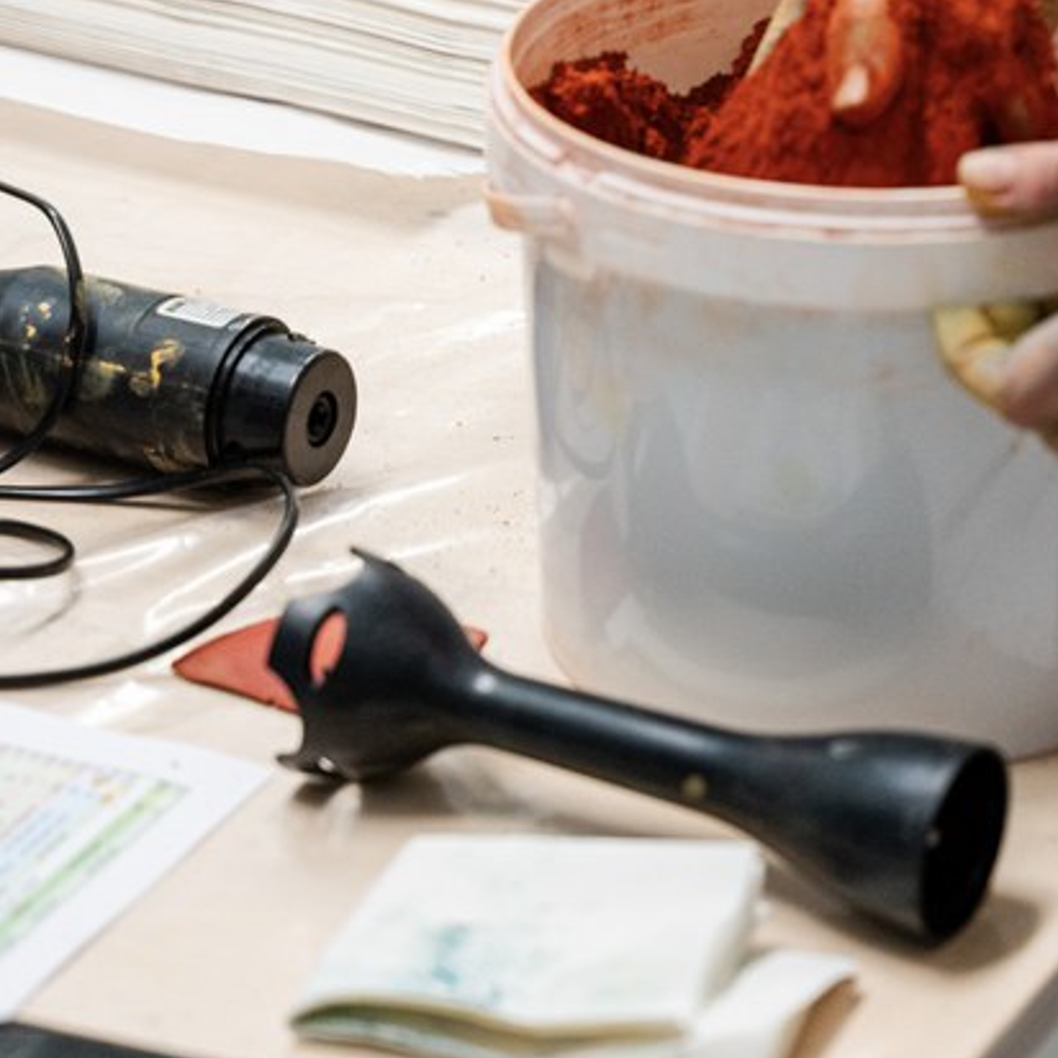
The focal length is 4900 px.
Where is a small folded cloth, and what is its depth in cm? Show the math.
Pixel: (573, 964)
Edges: (327, 951), (846, 982)
Size in pixels = sqrt((846 - 327)^2 + (982 - 951)^2) = 520 px
Real size ≈ 14.7 cm
Distance from the camera = focal length * real size / size in pixels = 4900 * 14.7 / 520 = 138.5 cm
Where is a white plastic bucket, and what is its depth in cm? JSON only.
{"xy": [833, 399], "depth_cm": 144.2}
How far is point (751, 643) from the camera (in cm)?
147.8
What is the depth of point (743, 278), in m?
1.43
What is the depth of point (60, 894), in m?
1.44
